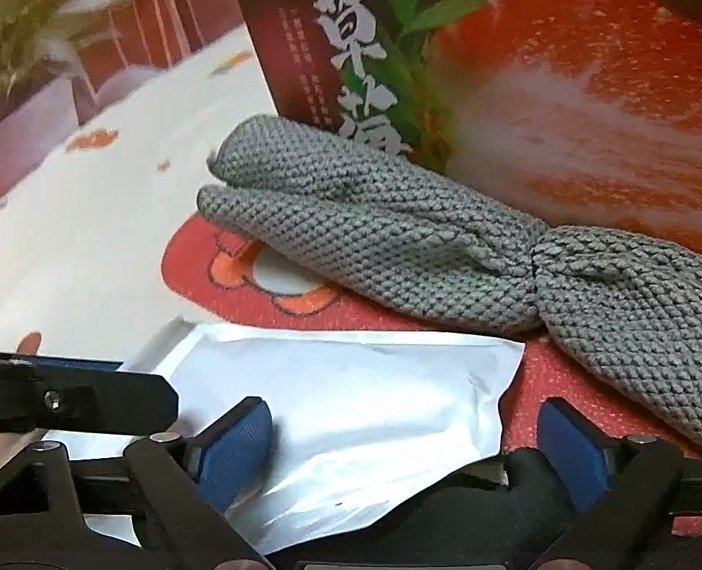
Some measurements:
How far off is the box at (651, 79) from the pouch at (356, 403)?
Around 12.2 centimeters, point to point.
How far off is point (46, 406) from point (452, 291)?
Around 13.4 centimeters, point to point.
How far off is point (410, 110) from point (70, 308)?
Around 20.6 centimeters, point to point.
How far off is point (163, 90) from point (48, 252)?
Around 21.3 centimeters, point to point.
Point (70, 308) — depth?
Estimated at 27.1 centimeters.
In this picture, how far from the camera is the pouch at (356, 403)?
It's 15.5 centimeters away.
